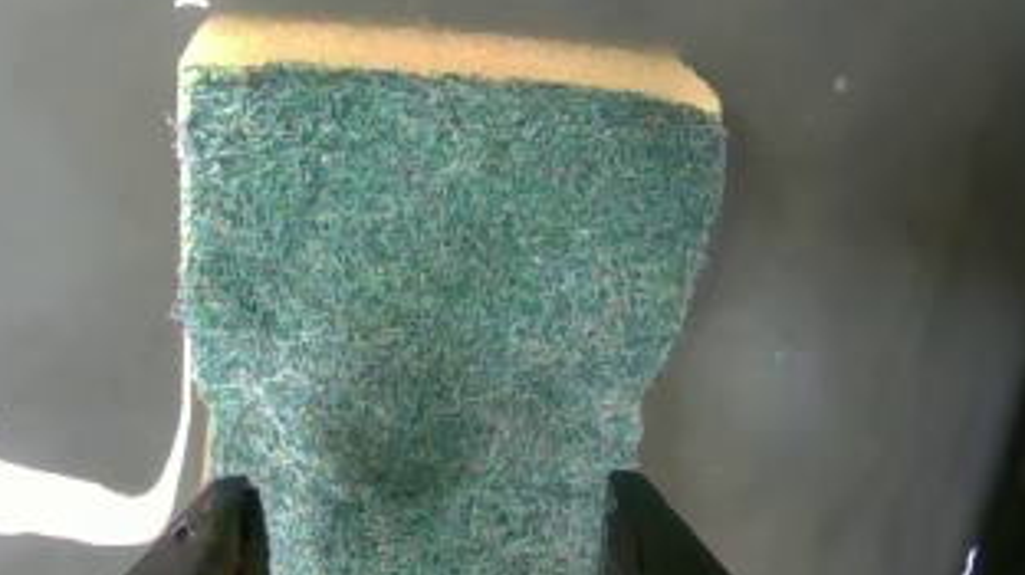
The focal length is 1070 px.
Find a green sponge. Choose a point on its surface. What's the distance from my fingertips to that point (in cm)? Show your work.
Where the fingertips would meet: at (424, 533), depth ≈ 9.5 cm
Green sponge: at (451, 185), depth ≈ 10.1 cm
Forward = object depth − fingertip depth = 10.1 − 9.5 = 0.6 cm
Right of the fingertips ≈ 0.3 cm
Down from the fingertips ≈ -3.1 cm
Total distance = √(forward² + right² + down²) = √(0.6² + 0.3² + (-3.1)²) = 3.2 cm
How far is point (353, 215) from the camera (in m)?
0.102
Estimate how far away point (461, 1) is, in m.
0.127
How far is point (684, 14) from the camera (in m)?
0.128
